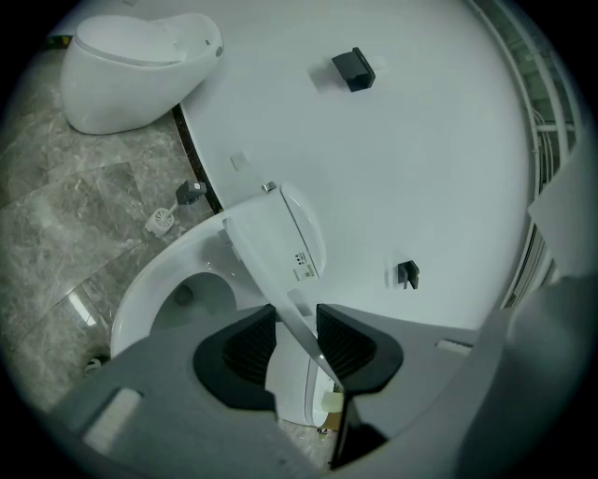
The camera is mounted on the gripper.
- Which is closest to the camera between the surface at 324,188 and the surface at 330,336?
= surface at 330,336
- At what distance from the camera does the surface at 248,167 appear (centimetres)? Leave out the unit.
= 71.4
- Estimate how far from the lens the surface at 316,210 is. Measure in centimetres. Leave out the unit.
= 75.5
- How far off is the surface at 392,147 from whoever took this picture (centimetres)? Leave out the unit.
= 54.0
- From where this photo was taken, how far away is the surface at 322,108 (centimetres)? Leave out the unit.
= 52.7
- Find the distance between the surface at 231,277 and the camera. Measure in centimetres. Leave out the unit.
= 36.9
